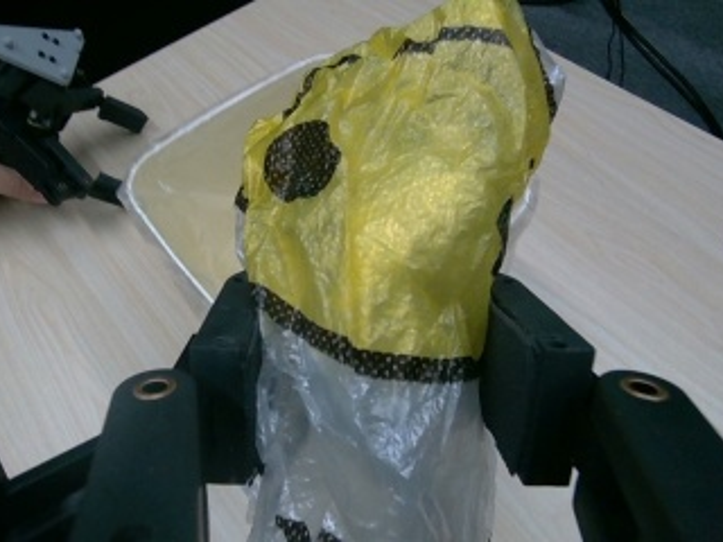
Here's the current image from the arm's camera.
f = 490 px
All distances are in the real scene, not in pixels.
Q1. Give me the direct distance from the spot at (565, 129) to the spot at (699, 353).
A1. 8.6 inches

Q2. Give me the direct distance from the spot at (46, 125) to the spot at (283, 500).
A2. 15.2 inches

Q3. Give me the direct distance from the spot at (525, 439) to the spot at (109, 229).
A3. 15.8 inches

